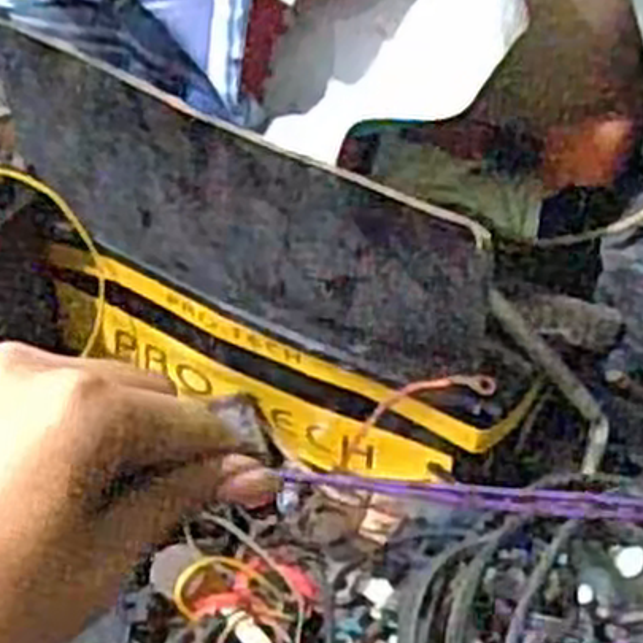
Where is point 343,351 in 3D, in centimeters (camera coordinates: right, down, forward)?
(1.6, 2.2, 89.3)

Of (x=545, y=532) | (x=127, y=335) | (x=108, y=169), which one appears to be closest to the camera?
(x=545, y=532)

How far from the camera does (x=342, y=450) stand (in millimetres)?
980

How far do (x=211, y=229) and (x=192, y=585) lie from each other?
249 millimetres

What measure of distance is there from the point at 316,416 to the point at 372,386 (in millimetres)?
96

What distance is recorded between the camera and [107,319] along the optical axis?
1005 mm

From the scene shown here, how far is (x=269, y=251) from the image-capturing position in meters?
0.860

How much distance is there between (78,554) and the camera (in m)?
0.321

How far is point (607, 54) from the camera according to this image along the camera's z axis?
2.854 ft

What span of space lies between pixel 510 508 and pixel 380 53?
0.320 metres

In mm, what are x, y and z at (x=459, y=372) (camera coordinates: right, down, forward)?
(92, 34, 824)

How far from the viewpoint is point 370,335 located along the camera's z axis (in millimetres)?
856

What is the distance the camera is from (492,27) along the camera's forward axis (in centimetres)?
76.2

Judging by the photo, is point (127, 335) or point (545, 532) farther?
point (127, 335)

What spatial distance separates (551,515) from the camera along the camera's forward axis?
2.716ft

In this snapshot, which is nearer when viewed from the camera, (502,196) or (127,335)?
(502,196)

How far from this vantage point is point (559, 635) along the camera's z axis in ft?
2.656

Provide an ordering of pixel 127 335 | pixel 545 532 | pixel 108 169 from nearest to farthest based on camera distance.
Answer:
1. pixel 545 532
2. pixel 108 169
3. pixel 127 335

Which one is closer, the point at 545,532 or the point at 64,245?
the point at 545,532

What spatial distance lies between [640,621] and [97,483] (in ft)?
2.041

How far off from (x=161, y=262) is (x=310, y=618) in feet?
0.949

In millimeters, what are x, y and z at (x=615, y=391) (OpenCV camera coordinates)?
(214, 51, 902)

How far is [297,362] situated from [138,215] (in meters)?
0.163
